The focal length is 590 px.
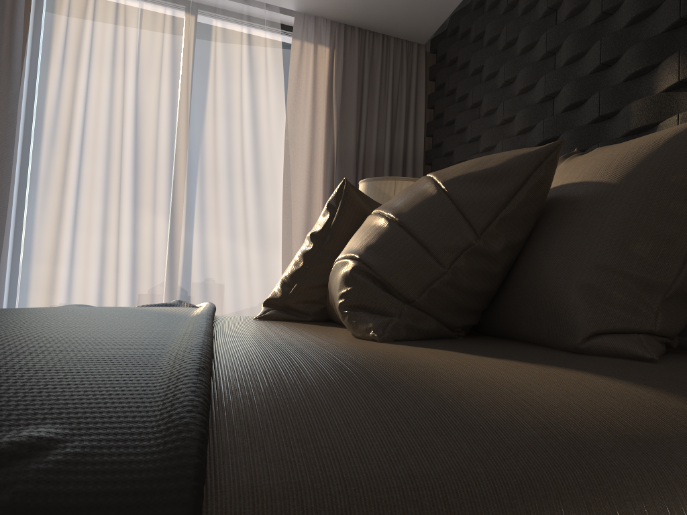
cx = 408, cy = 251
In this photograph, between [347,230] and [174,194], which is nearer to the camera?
[347,230]

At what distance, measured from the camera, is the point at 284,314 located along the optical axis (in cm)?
159

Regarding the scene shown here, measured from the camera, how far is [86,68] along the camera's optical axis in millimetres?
3352

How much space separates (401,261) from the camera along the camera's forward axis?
1.14 m

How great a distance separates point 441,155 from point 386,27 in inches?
38.7

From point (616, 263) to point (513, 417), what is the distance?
495 millimetres

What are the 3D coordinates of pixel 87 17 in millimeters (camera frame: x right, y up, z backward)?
(-1827, 1337, -3364)

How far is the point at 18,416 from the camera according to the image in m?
0.46

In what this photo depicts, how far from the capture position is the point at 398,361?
80 centimetres

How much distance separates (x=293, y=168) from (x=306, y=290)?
235 centimetres

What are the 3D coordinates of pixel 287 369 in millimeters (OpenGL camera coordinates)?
(-145, -141, -709)

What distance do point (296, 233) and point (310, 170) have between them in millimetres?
424

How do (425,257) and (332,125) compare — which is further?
(332,125)

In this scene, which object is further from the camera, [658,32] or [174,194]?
[174,194]

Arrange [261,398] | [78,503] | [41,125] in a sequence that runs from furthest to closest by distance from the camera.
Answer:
[41,125] > [261,398] > [78,503]

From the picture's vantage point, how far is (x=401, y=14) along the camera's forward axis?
12.5ft

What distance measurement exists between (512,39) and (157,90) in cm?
205

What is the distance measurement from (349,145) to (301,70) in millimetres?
571

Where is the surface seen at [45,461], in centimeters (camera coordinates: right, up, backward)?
(-25, -15, -41)

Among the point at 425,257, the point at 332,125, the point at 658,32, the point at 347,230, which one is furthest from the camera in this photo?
the point at 332,125

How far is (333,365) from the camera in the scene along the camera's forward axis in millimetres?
746

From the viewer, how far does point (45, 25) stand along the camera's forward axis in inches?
127

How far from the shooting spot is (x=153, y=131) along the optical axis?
3423mm
